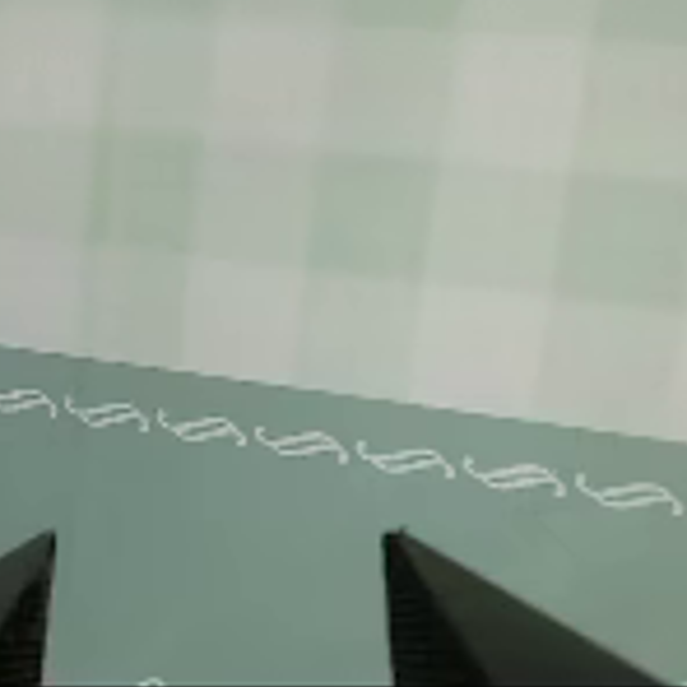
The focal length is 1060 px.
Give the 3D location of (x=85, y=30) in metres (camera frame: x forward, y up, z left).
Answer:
(0.367, 0.110, 0.090)

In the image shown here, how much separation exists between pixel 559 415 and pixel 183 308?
13.2 cm

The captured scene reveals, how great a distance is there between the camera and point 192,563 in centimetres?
37.9

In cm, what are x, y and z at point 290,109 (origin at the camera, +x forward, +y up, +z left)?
(36.1, 7.9, 1.8)

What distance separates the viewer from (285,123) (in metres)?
0.362

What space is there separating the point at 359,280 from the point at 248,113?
0.226ft

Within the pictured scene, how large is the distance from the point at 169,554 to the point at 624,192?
198 millimetres

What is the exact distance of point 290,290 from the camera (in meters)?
0.368

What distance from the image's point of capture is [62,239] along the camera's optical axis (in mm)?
375

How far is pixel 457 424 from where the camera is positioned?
1.199ft

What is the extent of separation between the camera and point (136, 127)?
1.209ft

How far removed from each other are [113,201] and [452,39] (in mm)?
127

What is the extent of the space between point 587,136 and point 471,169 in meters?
0.037

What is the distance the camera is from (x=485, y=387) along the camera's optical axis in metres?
0.363

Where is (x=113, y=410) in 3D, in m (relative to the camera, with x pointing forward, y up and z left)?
(0.379, -0.024, 0.083)

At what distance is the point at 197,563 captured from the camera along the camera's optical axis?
14.92 inches

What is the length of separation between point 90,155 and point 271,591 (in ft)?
0.552

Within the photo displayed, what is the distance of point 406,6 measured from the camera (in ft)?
1.158
